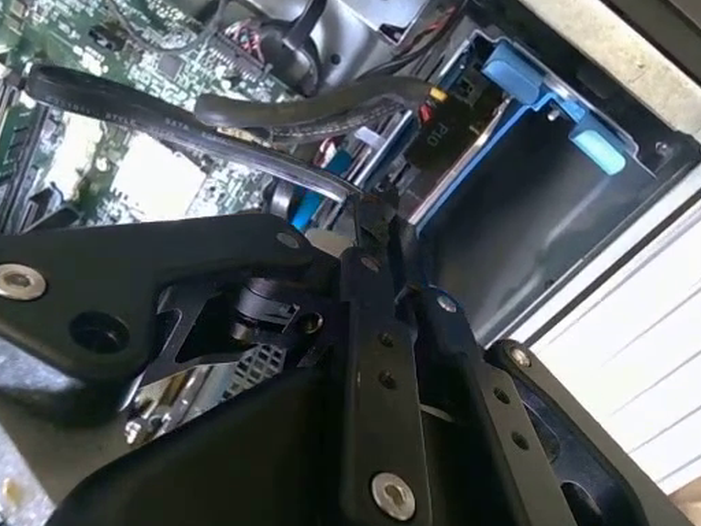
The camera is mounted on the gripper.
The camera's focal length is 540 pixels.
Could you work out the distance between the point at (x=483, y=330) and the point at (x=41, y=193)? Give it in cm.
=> 29.1
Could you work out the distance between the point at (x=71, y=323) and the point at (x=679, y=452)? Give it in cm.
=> 46.1
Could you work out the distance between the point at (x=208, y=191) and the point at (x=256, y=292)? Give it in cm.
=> 24.0
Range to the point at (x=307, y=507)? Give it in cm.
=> 6.6
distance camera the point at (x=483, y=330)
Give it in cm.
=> 19.7
